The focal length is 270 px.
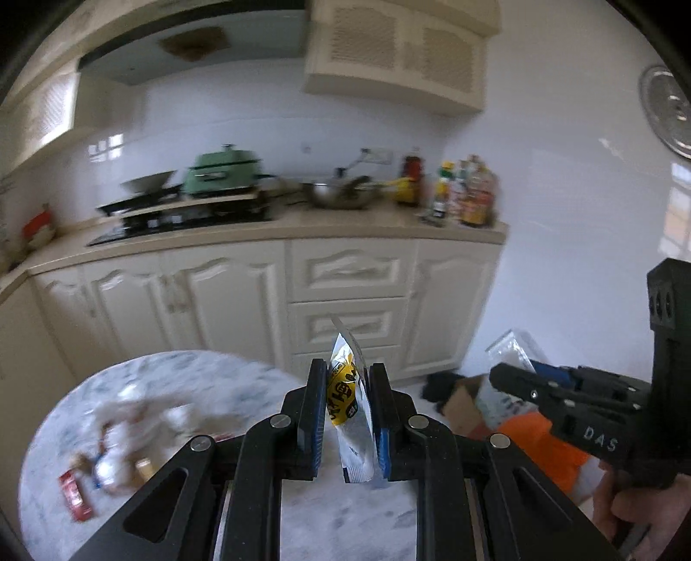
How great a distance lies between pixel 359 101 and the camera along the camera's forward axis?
1057mm

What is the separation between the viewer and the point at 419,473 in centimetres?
6.8

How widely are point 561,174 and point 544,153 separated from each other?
0.352ft

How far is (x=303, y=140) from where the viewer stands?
1118mm

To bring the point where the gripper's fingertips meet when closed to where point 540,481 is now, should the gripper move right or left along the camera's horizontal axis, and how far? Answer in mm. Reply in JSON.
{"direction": "right", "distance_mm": 52}

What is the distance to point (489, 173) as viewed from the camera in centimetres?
90.8

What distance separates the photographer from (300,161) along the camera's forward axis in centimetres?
117.0

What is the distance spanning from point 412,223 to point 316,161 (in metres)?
0.61

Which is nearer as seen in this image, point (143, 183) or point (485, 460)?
point (485, 460)

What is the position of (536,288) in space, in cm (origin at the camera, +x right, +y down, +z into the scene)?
(65.2, -7.5, 80.3)

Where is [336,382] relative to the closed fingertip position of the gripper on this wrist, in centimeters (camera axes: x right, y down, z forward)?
(-0.5, -0.3, -1.3)

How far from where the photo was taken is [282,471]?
7.0 centimetres

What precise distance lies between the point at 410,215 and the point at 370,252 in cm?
26.5

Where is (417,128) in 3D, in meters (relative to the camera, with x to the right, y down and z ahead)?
(0.356, -0.937, 1.178)

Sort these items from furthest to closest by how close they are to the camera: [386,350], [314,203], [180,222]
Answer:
[386,350] > [314,203] > [180,222]

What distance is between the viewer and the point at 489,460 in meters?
0.06

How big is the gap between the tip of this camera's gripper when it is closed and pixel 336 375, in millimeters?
15

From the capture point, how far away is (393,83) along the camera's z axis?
31.19 inches

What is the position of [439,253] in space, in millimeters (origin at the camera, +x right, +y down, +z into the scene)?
(347, -216, 1004)

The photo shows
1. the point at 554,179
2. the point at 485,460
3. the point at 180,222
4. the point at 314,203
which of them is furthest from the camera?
the point at 314,203

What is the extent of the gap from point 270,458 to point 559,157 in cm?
101.7

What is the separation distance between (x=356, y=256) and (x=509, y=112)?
0.87 metres

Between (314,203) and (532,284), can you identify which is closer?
(532,284)

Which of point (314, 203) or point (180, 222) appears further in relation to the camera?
point (314, 203)

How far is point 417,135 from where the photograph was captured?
1.20m

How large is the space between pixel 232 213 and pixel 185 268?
0.25 m

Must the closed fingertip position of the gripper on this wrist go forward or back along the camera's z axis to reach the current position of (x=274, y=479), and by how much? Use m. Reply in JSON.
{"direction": "back", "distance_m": 0.071}
